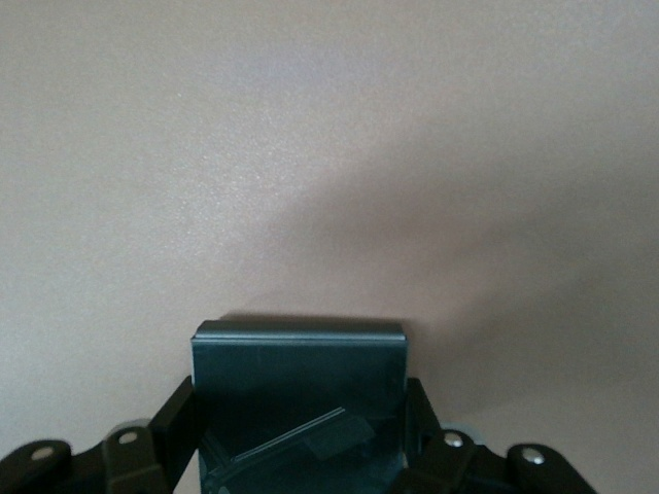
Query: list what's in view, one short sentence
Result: A glossy dark block-like object, black gripper linkages with silver screws or pins, and a plain beige-grey surface.
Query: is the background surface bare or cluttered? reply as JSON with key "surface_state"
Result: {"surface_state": "bare"}
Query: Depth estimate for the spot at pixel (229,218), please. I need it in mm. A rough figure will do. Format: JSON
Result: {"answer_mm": 150}
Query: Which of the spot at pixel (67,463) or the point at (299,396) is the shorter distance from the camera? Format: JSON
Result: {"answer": "spot at pixel (67,463)"}
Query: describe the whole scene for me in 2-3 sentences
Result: A dark, shiny, block-shaped object sits at the bottom centre, with black gripper parts on both sides of it. Behind it is a plain beige-grey surface, with soft shadows towards the right. Nothing else is on the visible part of the surface.
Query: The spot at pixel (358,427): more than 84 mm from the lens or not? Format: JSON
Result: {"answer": true}
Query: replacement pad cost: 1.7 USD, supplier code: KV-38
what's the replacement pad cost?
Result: 1.7 USD
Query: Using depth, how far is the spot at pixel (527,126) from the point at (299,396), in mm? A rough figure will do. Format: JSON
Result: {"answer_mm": 122}
